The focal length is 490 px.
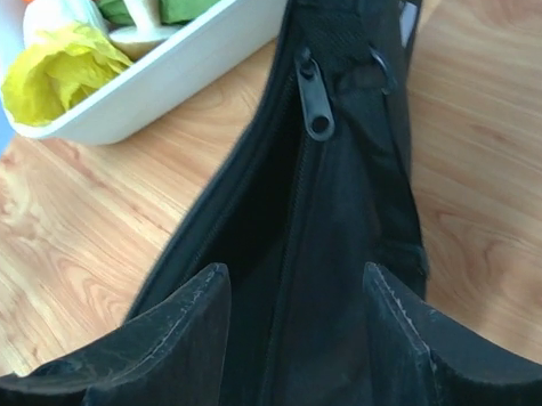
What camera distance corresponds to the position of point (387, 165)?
0.550ft

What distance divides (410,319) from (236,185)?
0.091 metres

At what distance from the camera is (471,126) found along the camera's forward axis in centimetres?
34.3

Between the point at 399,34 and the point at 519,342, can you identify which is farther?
the point at 519,342

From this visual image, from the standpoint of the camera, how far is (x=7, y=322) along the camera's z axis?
0.488m

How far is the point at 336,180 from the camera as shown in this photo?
172 millimetres

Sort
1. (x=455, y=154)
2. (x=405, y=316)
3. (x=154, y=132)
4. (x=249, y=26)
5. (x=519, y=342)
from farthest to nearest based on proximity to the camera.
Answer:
1. (x=154, y=132)
2. (x=249, y=26)
3. (x=455, y=154)
4. (x=519, y=342)
5. (x=405, y=316)

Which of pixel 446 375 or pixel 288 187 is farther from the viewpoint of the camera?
pixel 288 187

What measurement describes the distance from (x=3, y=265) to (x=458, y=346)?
534mm

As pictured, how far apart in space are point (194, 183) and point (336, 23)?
0.299 m

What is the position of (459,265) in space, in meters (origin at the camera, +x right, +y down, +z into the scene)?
(0.125, 0.041, 0.317)

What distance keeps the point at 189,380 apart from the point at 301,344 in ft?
0.344

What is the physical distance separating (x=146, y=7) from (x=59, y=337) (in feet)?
1.013

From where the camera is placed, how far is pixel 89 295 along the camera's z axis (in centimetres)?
45.2

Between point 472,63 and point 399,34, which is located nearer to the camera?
point 399,34

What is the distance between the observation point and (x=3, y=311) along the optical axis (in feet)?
1.624

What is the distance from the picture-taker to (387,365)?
0.103 meters

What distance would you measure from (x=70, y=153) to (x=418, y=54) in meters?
0.362

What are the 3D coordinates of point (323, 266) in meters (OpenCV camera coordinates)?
(0.020, 0.024, 0.185)

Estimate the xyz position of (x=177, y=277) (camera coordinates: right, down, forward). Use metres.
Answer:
(-0.033, 0.027, 0.177)

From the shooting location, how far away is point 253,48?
44.0 centimetres

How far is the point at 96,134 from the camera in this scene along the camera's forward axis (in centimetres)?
45.8

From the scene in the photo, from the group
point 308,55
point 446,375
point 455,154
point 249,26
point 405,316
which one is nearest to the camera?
point 446,375
